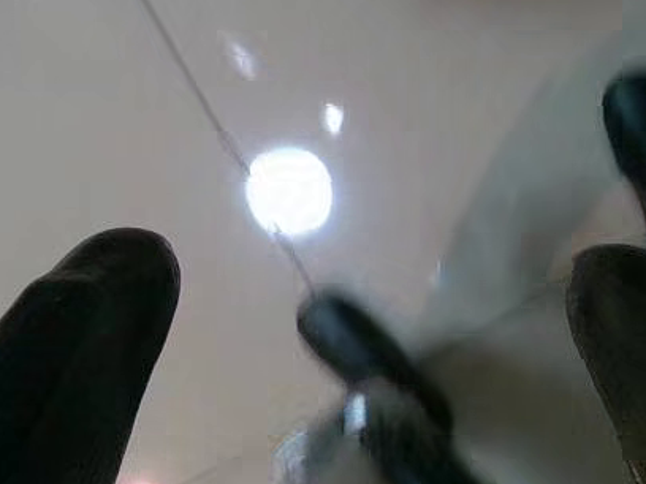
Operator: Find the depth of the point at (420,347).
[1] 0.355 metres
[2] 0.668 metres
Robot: 2
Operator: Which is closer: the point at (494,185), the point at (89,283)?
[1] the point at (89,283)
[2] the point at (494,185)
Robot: 1
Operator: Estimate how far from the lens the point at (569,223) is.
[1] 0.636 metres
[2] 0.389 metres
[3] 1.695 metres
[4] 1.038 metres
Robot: 1
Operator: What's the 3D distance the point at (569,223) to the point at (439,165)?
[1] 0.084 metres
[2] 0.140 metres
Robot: 2
